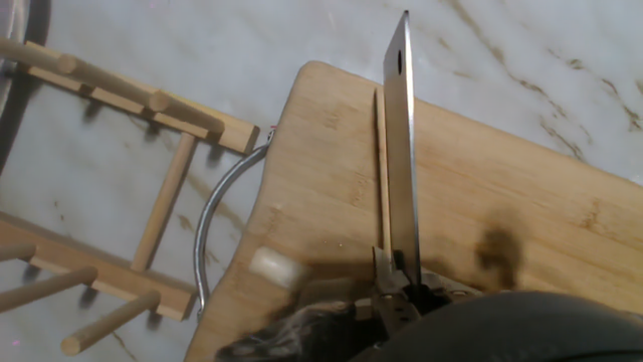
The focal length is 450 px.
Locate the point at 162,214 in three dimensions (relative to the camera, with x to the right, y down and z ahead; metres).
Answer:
(-0.107, 0.020, 0.295)

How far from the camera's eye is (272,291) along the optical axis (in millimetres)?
288

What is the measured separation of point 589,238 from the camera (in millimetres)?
286

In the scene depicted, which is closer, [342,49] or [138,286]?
[138,286]

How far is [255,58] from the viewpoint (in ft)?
1.008

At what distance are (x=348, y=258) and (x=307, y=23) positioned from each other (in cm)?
15.9

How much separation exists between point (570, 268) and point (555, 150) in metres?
0.078

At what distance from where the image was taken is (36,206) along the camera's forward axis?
0.305 meters

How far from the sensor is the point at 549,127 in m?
0.307

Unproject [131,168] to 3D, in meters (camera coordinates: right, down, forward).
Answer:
(-0.132, -0.010, 0.306)

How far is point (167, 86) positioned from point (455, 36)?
0.646ft

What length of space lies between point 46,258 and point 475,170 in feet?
0.901

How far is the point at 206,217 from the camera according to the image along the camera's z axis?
0.297 meters

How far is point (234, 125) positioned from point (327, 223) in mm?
85

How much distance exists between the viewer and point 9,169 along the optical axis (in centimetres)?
30.5

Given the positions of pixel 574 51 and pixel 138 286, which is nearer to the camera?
pixel 138 286

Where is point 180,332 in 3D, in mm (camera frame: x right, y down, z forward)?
(-98, 99, 304)

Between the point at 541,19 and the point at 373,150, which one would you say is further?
the point at 541,19

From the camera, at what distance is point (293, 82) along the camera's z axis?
11.46 inches

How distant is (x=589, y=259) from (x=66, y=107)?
1.159 feet

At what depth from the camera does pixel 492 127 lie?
0.289m
